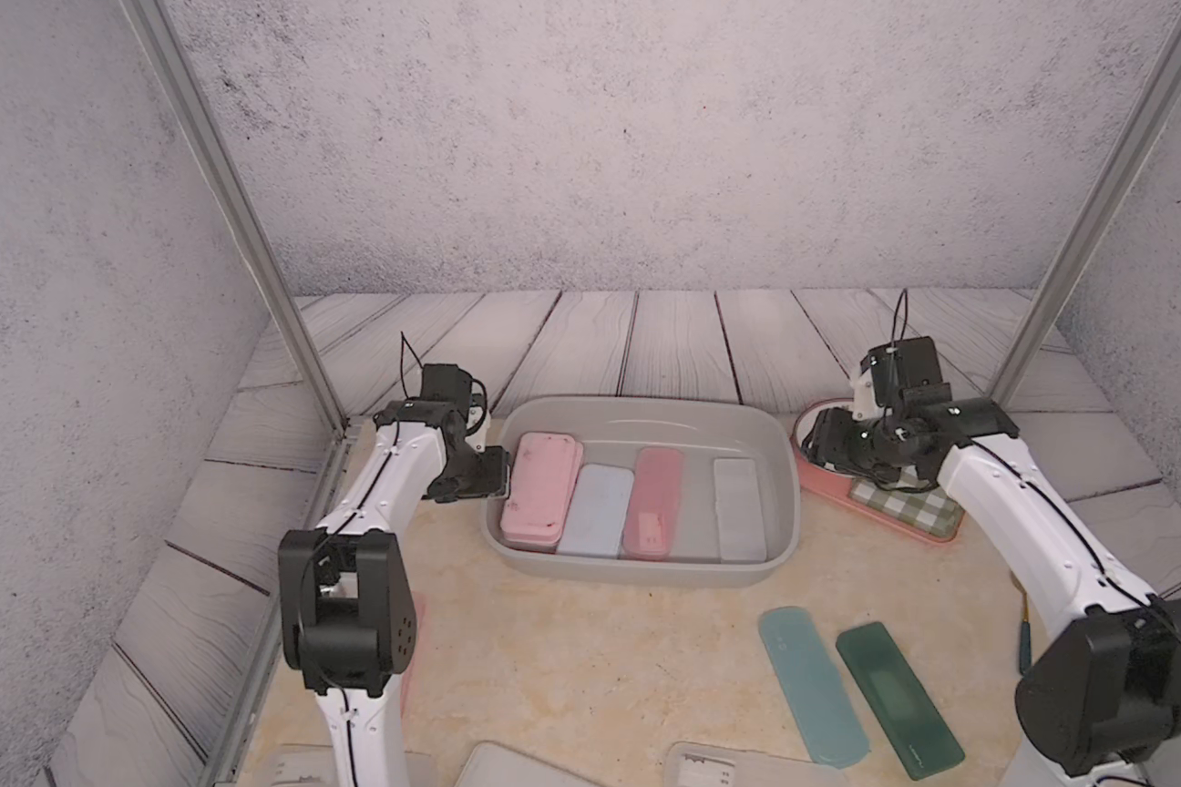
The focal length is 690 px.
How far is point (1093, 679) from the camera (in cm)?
46.0
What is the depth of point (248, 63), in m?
0.83
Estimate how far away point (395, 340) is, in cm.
115.2
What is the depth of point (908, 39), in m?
0.82
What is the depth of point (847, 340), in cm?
115.5
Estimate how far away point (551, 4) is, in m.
0.79
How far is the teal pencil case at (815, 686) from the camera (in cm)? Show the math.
True span ≈ 21.9 cm
Edge pixels: (784, 606), (846, 767)
Span in pixels = √((846 - 784)² + (767 - 606)²) = 173 px
Depth = focal length × true span / span in pixels = 690 × 21.9 / 173 = 87.3 cm
